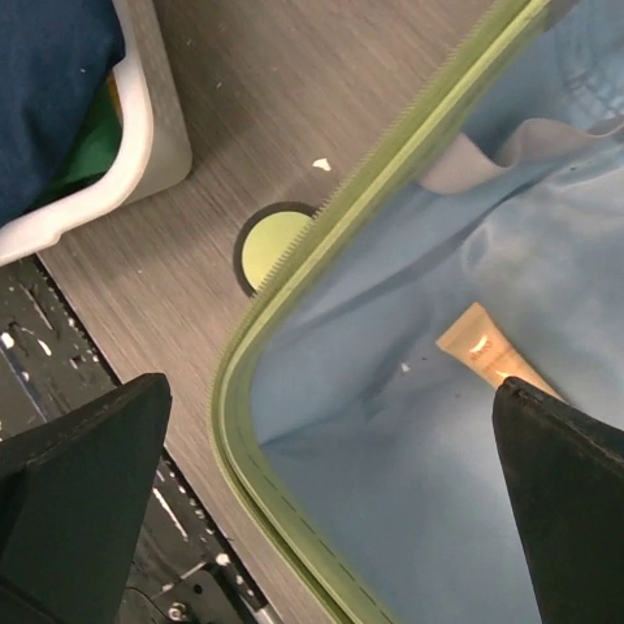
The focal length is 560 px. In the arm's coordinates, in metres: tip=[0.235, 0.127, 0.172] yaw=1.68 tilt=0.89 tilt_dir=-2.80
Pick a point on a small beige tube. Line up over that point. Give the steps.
Small beige tube: at (472, 341)
Going straight down, the gripper lands at: (412, 348)
Offset right in the picture ≈ 0.031 m
Offset up in the picture ≈ 0.004 m
Picture right, in the arm's axes = (cos(yaw), sin(yaw)) = (cos(1.68), sin(1.68)) = (-0.109, 0.994)
Picture up, in the arm's axes = (-sin(yaw), cos(yaw)) = (-0.994, -0.109)
Move = offset right × picture right + offset up × picture up = 0.031 × (-0.109, 0.994) + 0.004 × (-0.994, -0.109) = (-0.007, 0.030) m
Goal = tip + move = (0.235, 0.127) + (-0.007, 0.030) = (0.228, 0.157) m
Distance to move = √((-0.007)² + 0.030²) = 0.031 m
Lined up before moving (within 0.02 m)? 0.031 ≥ 0.02, so no
